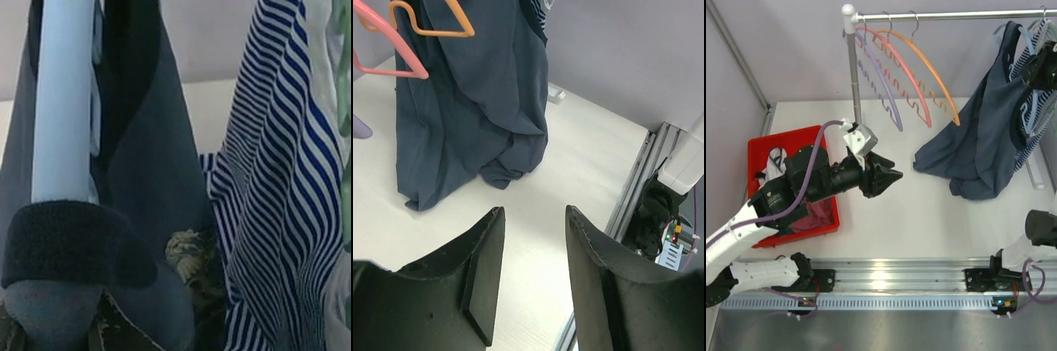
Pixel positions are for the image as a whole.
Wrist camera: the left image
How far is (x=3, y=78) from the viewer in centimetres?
65.2

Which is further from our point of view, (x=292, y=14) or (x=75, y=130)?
(x=292, y=14)

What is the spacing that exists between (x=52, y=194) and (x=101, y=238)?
13mm

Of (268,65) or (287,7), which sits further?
(268,65)

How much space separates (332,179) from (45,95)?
0.585 ft

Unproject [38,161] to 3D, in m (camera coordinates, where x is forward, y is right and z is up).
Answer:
(0.107, -0.028, 0.003)

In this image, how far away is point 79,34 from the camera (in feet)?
0.391

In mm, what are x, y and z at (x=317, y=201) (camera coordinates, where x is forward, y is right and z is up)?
(273, 66, -13)

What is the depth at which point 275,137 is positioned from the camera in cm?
32.6

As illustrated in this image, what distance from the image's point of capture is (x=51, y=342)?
0.323ft

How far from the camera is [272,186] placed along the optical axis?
1.093 ft

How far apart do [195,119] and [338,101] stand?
412 mm

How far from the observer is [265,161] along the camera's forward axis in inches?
13.48

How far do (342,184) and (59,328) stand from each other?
16.3 cm

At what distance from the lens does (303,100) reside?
0.290 metres

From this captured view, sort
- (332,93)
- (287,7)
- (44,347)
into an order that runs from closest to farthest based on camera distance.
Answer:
(44,347)
(332,93)
(287,7)

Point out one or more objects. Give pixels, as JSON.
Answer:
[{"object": "hanger", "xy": [64, 85]}]

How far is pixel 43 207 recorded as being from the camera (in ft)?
0.338
